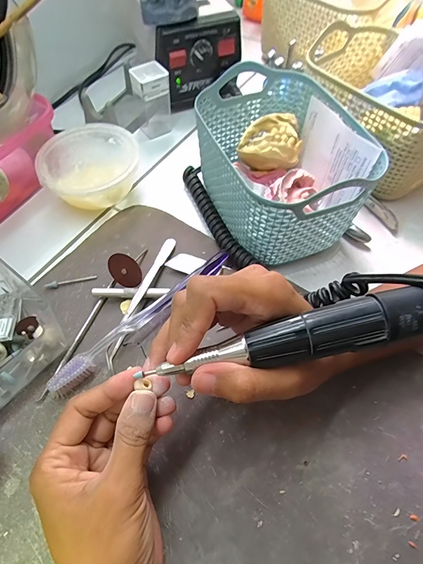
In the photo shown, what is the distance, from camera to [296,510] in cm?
19.6

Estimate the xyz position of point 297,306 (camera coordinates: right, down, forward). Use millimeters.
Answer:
(49, 18, 191)

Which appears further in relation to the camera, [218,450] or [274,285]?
[218,450]

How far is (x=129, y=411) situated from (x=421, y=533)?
0.679 feet

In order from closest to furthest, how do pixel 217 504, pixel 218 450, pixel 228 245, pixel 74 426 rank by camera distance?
1. pixel 74 426
2. pixel 217 504
3. pixel 218 450
4. pixel 228 245

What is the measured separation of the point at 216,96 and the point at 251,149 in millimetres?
59

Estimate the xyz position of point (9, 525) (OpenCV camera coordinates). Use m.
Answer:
(-0.137, 0.165, 0.181)

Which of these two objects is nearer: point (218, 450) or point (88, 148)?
point (218, 450)

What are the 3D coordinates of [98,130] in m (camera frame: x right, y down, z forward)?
(-0.122, -0.152, 0.381)

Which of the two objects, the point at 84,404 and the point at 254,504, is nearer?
the point at 84,404

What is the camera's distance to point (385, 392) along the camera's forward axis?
25.2 cm

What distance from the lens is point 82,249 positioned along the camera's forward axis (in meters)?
0.330

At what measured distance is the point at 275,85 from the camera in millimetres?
369

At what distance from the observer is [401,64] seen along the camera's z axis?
41.1 cm

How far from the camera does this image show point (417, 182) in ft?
1.219

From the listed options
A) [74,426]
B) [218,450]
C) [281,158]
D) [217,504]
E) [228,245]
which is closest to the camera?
[74,426]

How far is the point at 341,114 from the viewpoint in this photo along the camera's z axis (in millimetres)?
329

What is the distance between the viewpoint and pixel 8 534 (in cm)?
17.8

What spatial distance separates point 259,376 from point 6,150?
0.342m

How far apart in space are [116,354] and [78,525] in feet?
0.460

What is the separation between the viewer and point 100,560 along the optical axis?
0.127 meters

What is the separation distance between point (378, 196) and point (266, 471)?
0.307 m

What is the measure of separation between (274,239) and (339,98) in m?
0.166
